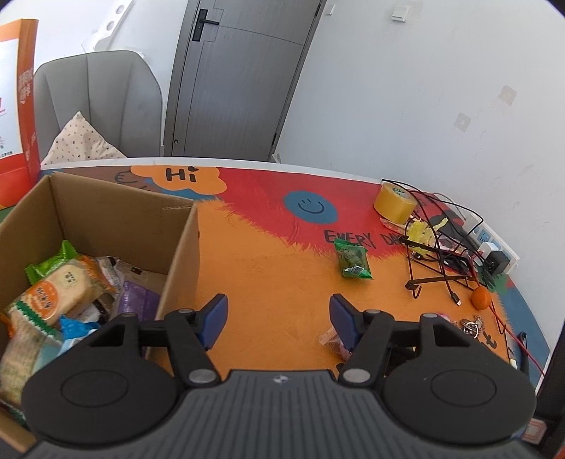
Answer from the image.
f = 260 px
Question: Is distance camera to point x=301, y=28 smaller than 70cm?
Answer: no

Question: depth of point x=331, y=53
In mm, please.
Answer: 1290

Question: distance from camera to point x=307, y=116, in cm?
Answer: 158.5

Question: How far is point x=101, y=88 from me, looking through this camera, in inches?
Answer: 23.0

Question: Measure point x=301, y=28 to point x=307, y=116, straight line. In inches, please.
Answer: 27.0

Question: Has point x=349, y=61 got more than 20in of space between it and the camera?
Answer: yes

